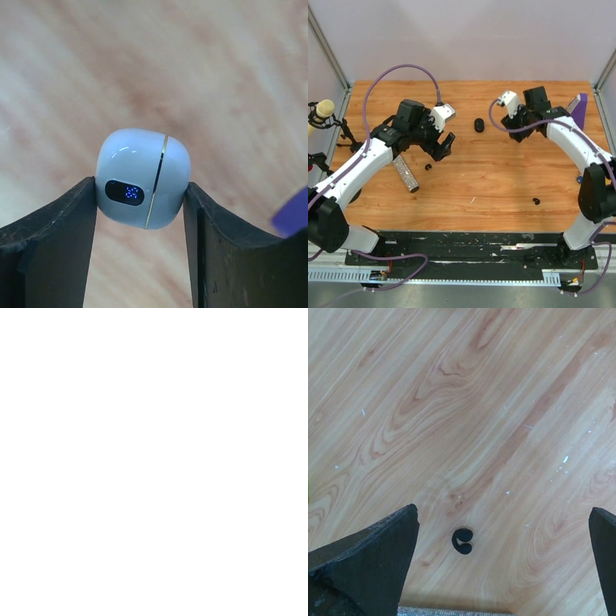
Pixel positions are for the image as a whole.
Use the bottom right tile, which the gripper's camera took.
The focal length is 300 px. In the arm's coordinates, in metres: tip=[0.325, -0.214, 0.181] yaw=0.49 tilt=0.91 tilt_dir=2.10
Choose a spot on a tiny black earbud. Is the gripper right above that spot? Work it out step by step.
Tiny black earbud: at (463, 541)
Where the gripper would land: (510, 498)
Error right in the picture: about -0.048 m
Error up in the picture: about -0.045 m
Picture right, in the arm's axes = (cos(yaw), sin(yaw)) = (cos(0.49), sin(0.49)) = (0.882, 0.471)
Picture up, in the arm's axes = (-sin(yaw), cos(yaw)) = (-0.471, 0.882)
Move = error right * picture right + error up * picture up = -0.048 * (0.882, 0.471) + (-0.045) * (-0.471, 0.882) = (-0.021, -0.062) m
New position = tip + move = (0.325, -0.214) + (-0.021, -0.062) = (0.304, -0.276) m
Length of the move = sqrt((-0.021)^2 + (-0.062)^2) = 0.065 m
Lined up (within 0.02 m)? 0.065 >= 0.02, so no
